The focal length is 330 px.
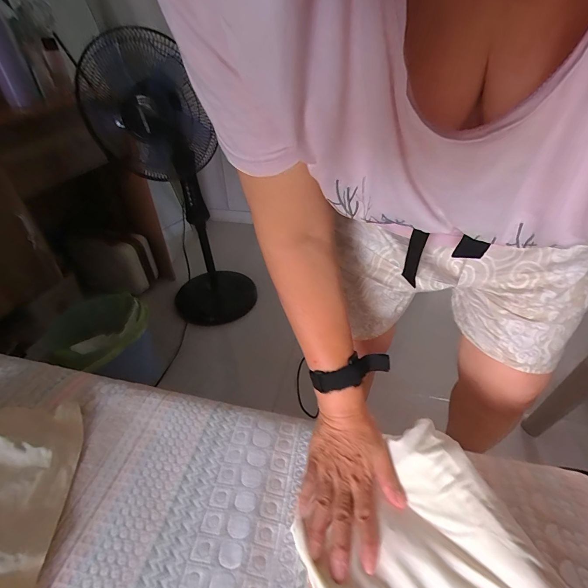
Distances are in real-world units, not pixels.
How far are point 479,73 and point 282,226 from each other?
0.602 ft

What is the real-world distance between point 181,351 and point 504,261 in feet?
3.31

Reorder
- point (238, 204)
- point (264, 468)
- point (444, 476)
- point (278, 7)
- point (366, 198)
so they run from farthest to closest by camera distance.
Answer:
point (238, 204)
point (264, 468)
point (444, 476)
point (366, 198)
point (278, 7)

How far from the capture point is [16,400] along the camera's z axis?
0.46 meters

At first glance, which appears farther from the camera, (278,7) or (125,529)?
(125,529)

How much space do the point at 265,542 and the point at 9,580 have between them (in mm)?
229

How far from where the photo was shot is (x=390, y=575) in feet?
1.00

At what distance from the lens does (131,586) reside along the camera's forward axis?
0.30 metres

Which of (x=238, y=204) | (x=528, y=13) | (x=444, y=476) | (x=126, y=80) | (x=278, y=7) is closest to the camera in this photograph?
(x=278, y=7)

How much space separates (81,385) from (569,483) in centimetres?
64.8

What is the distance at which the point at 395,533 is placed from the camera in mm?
325

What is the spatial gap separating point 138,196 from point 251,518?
1.25 metres

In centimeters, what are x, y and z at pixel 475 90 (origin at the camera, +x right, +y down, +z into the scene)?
(12.6, -14.1, 22.7)

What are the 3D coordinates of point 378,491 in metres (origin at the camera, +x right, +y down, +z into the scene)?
(0.092, 0.213, 0.354)

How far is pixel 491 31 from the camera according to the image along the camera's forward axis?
19.6 cm

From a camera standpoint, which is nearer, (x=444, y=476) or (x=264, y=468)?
(x=444, y=476)

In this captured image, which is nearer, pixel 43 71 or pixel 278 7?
pixel 278 7

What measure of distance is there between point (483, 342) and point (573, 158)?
13.54 inches

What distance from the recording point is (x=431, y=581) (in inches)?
11.44

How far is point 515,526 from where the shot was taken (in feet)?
0.98

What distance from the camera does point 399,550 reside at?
1.033 feet

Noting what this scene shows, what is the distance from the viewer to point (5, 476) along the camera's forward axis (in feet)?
1.15

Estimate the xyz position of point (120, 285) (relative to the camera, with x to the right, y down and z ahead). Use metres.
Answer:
(-0.722, -0.036, 1.366)
